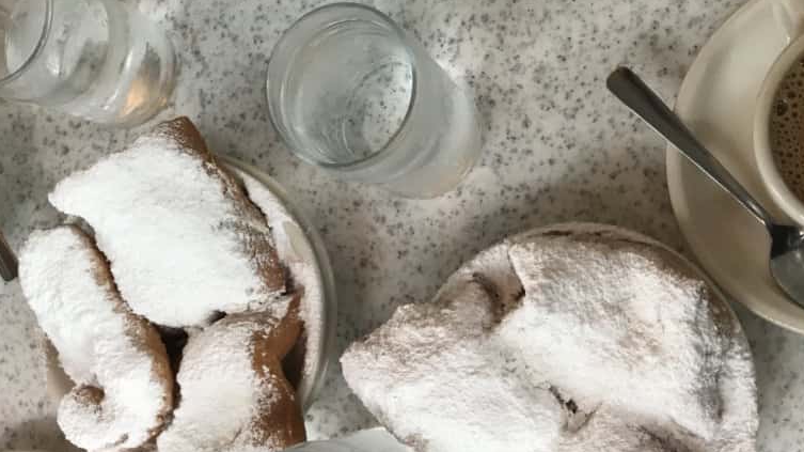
What's the depth to the metal spoon at pixel 790,246?
Approx. 22.9 in.
need width of the white ceramic plate at pixel 318,274
Approx. 5.0 in.
How far is the metal spoon at pixel 790,246 away from the white ceramic plate at pixel 318,274?
Approx. 7.4 in.
